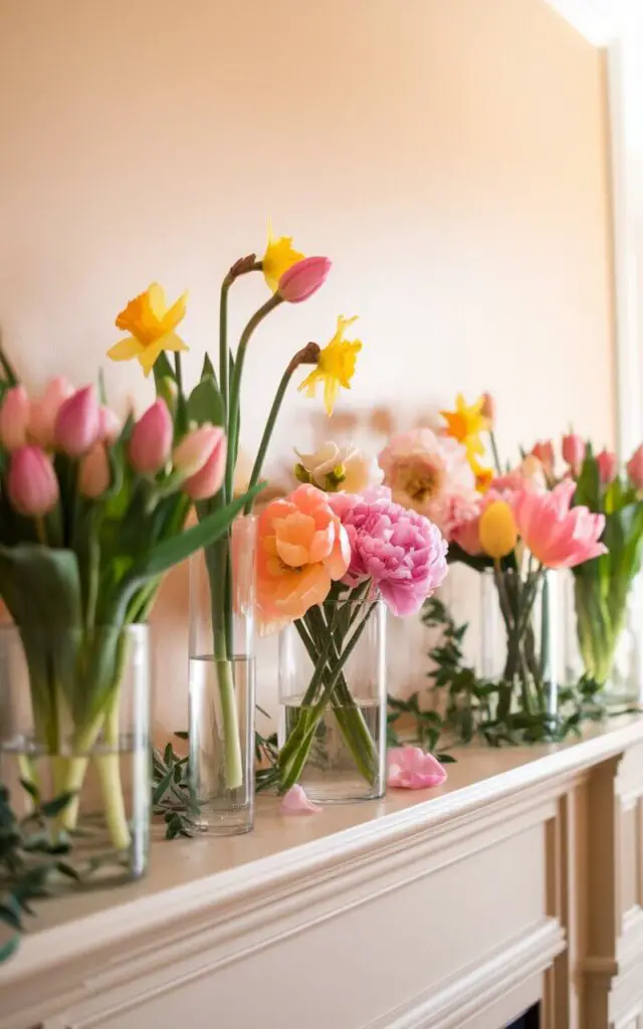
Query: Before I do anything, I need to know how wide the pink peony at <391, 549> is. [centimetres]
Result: Approx. 9.9 cm.
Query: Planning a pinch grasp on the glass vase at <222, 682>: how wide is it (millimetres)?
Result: Approx. 45 mm.
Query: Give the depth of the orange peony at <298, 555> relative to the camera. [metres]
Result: Approx. 1.178 m.
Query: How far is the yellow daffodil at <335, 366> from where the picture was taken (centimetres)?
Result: Approx. 131.2 cm.
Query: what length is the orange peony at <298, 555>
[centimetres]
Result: Approx. 10.7 cm.
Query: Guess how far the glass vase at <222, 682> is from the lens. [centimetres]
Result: Approx. 115.8 cm.
